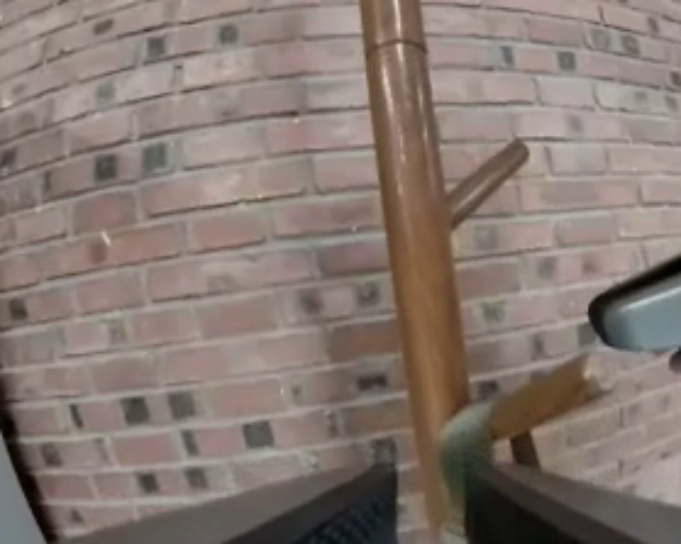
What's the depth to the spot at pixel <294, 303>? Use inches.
20.1 inches

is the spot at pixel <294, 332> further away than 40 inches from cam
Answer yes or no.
no

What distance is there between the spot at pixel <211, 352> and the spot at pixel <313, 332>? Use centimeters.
14.7 centimeters

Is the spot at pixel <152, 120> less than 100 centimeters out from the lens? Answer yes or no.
yes

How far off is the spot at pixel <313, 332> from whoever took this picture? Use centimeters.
51.1 centimeters

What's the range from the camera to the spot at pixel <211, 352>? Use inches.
20.3 inches

